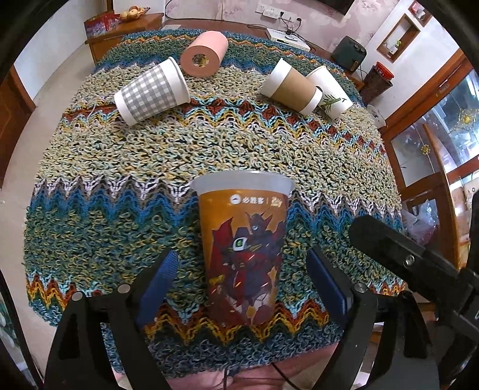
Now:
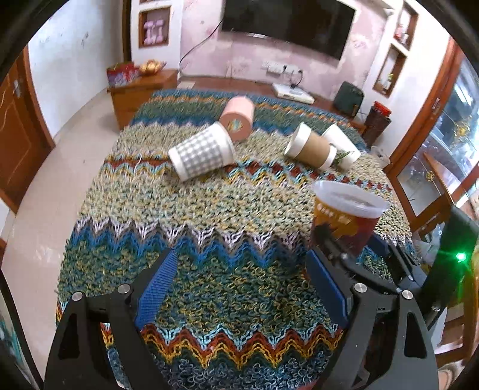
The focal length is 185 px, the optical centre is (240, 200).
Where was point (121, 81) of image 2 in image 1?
[99, 30]
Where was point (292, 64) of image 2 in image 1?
[290, 12]
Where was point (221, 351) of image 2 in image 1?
[166, 323]
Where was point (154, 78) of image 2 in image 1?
[136, 23]
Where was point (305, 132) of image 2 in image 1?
[284, 68]
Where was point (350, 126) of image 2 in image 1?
[345, 77]
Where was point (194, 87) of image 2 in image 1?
[178, 29]
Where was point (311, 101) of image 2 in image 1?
[307, 49]
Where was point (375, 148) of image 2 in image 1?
[372, 107]
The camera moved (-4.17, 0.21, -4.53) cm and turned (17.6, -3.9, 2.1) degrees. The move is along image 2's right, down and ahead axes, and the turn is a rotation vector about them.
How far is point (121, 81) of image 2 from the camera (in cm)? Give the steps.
Match in image 1: (99, 30)
Lens distortion: too large to triangulate
Estimated depth ≈ 89.4 cm
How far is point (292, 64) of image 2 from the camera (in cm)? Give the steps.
Match in image 1: (290, 12)
Lens distortion: too large to triangulate
Estimated depth ≈ 127.2 cm
